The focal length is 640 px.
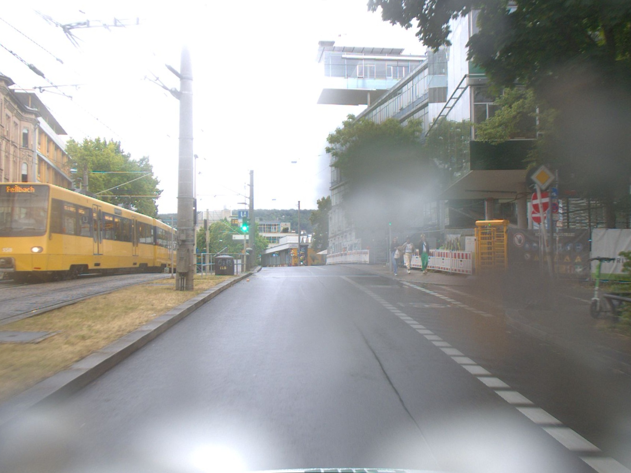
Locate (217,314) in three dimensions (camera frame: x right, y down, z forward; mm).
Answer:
(-2009, 1522, 13118)

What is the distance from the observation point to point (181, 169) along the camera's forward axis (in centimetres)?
1756

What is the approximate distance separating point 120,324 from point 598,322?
8.31 m

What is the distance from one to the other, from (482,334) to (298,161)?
173 ft

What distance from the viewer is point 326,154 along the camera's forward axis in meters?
50.4

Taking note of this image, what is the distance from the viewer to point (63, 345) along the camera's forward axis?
8.14 metres

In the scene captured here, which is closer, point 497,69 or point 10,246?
point 497,69

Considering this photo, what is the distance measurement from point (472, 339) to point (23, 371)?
22.0 ft

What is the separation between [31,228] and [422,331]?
16.8 meters

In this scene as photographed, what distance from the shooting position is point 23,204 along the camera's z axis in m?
23.1

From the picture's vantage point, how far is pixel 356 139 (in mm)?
48671

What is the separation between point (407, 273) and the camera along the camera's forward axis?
31148 mm

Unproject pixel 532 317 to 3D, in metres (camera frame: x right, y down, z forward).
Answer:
(4.34, 1.54, 12.67)

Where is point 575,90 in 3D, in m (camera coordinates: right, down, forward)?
(4.10, -2.20, 9.97)

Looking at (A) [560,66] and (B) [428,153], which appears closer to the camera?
(A) [560,66]

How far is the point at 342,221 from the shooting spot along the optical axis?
61.5 m

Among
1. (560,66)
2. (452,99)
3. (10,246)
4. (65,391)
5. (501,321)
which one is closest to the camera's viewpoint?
(65,391)

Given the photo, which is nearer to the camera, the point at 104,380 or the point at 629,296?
the point at 104,380

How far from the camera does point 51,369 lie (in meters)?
6.69

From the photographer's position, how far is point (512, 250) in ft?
84.3

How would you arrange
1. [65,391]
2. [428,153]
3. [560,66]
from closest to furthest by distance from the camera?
[65,391]
[560,66]
[428,153]

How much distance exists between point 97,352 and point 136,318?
3.41m

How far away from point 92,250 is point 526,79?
21.0m
